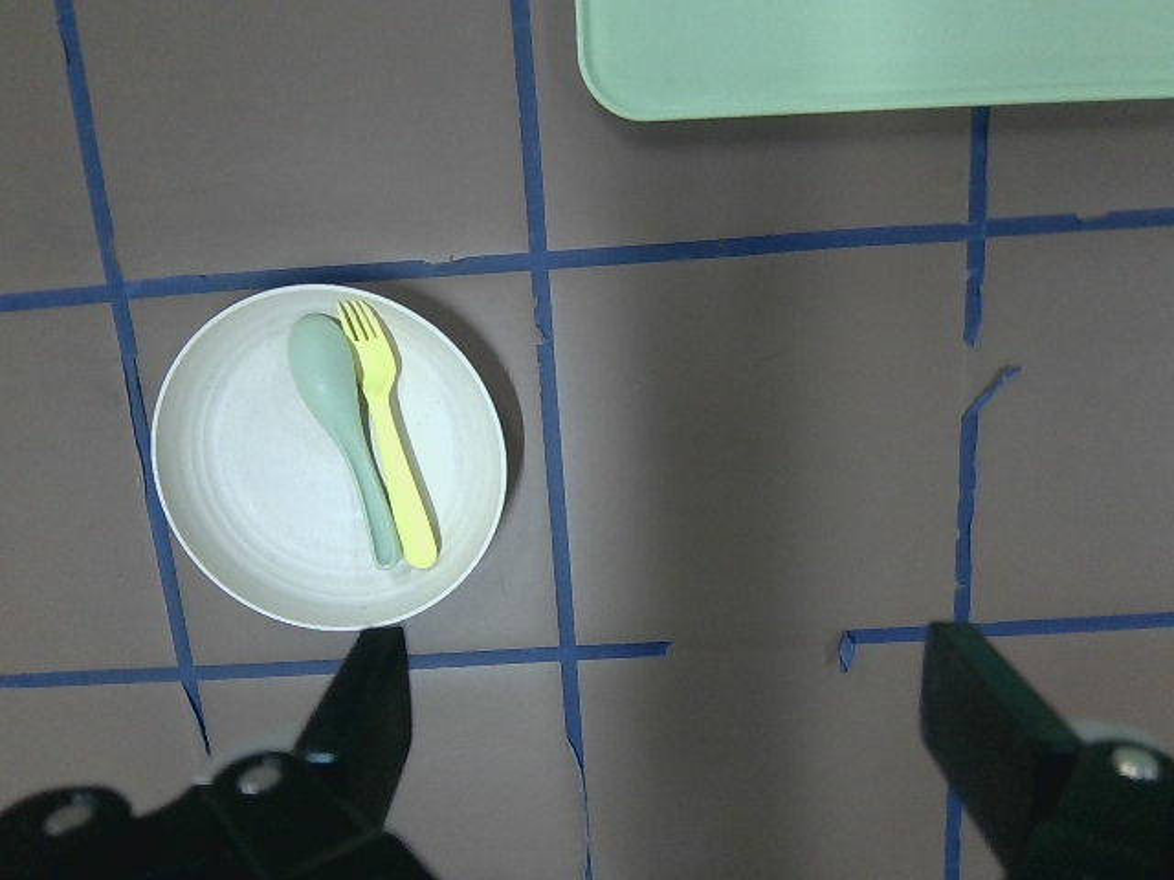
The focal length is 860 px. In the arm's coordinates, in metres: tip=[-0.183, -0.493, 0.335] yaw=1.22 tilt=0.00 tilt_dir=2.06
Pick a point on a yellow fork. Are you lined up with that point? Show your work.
Yellow fork: pixel (360, 321)
Going straight down, the gripper lands at: (634, 385)
Offset right in the image ≈ -0.150 m
Offset up in the image ≈ 0.039 m
Image right, in the arm's axes = (cos(yaw), sin(yaw)) = (cos(1.22), sin(1.22)) = (0.344, 0.939)
Image up, in the arm's axes = (-sin(yaw), cos(yaw)) = (-0.939, 0.344)
Move = offset right × image right + offset up × image up = -0.150 × (0.344, 0.939) + 0.039 × (-0.939, 0.344) = (-0.088, -0.127) m
New position = tip + move = (-0.183, -0.493) + (-0.088, -0.127) = (-0.271, -0.620) m
Distance to move = √((-0.088)² + (-0.127)²) = 0.155 m
Lined up (within 0.02 m)? 0.155 ≥ 0.02, so no
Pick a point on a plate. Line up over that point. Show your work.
Plate: pixel (254, 484)
Going straight down, the gripper lands at: (634, 385)
Offset right in the image ≈ -0.225 m
Offset up in the image ≈ -0.058 m
Image right, in the arm's axes = (cos(yaw), sin(yaw)) = (cos(1.22), sin(1.22)) = (0.344, 0.939)
Image up, in the arm's axes = (-sin(yaw), cos(yaw)) = (-0.939, 0.344)
Move = offset right × image right + offset up × image up = -0.225 × (0.344, 0.939) + (-0.058) × (-0.939, 0.344) = (-0.023, -0.231) m
New position = tip + move = (-0.183, -0.493) + (-0.023, -0.231) = (-0.206, -0.724) m
Distance to move = √((-0.023)² + (-0.231)²) = 0.232 m
Already lined up (within 0.02 m)? 0.232 ≥ 0.02, so no
